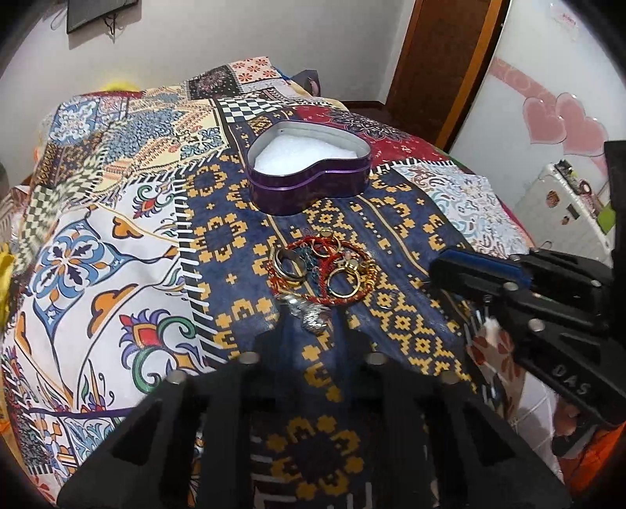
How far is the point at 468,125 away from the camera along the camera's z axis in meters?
0.853

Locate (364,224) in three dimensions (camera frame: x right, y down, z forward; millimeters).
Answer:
(36, -20, 170)

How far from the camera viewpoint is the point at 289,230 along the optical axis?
6.66 inches

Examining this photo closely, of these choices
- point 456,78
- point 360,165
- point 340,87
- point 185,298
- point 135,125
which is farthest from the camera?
point 340,87

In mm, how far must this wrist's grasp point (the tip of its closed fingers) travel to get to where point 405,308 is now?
54

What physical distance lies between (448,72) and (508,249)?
1.821m

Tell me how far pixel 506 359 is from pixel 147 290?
229mm

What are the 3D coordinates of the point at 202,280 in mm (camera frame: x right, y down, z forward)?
(-69, 18, 137)

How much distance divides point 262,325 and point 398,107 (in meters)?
2.219

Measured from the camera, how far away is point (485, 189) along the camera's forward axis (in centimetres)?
21.6

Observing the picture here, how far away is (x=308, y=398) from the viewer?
9.7 cm

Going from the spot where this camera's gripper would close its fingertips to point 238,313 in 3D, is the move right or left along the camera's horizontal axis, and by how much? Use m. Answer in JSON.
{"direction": "left", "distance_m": 0.042}

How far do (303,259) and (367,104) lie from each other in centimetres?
223.0

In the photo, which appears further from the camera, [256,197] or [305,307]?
[256,197]

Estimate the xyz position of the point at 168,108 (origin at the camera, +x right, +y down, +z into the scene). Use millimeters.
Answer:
(-223, -221, 270)

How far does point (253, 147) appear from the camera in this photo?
0.180 meters

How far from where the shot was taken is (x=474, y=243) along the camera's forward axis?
0.530ft

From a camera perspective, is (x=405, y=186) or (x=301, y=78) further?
(x=301, y=78)

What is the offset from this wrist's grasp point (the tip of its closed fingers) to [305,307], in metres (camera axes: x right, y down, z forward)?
(-0.004, -0.005, -0.002)

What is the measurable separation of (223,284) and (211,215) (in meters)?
0.063

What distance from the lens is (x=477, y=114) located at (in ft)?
2.566

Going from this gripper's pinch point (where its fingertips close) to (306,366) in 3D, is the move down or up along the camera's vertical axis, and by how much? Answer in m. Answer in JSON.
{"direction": "down", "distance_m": 0.021}

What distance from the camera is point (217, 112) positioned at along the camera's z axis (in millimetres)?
268

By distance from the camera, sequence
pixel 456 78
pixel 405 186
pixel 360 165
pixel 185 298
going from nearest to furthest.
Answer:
pixel 185 298, pixel 360 165, pixel 405 186, pixel 456 78

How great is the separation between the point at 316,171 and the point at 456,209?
0.123 m

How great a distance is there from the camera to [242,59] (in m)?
1.027

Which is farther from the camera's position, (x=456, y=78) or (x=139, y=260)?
(x=456, y=78)
